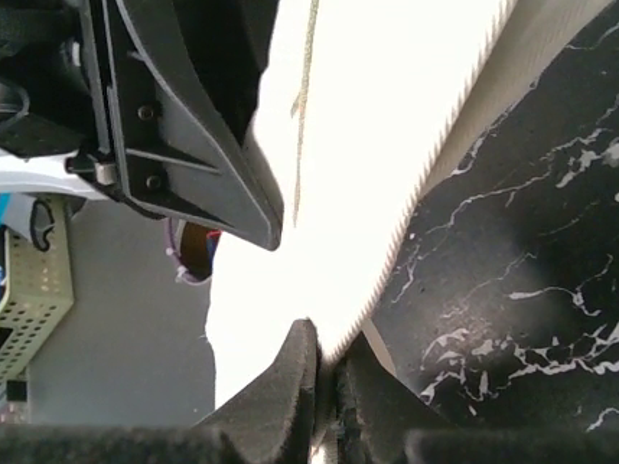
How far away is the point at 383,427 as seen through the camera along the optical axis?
0.249ft

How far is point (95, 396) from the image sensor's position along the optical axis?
24.83 inches

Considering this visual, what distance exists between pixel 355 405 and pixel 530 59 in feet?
0.232

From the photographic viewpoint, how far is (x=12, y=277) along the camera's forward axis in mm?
685

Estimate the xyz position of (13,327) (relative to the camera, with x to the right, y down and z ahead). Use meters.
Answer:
(-0.365, 0.119, 0.710)

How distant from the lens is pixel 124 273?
25.91 inches

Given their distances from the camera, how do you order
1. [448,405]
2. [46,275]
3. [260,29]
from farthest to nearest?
[46,275], [448,405], [260,29]

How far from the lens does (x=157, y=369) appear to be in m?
0.556

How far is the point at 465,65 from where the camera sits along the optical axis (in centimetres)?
9.1

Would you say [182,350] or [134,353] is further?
[134,353]

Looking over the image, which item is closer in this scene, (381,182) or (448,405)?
(381,182)

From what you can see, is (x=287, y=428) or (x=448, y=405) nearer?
(x=287, y=428)

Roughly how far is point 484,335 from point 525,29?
0.252 metres

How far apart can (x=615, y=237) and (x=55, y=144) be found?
0.319 metres

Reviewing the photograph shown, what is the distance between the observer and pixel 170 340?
0.552 metres

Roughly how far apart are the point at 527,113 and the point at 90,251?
0.585 meters

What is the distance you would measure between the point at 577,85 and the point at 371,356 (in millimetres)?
279

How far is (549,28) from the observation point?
10.2 centimetres

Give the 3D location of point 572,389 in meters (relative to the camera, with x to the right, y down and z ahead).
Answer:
(0.135, 0.081, 0.280)

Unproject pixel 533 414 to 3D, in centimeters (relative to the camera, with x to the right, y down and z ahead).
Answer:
(11.9, 9.7, 29.1)

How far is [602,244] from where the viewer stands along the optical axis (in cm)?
28.9

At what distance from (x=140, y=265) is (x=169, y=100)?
1.457ft

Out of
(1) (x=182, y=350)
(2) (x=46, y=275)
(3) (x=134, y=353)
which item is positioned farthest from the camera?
(2) (x=46, y=275)
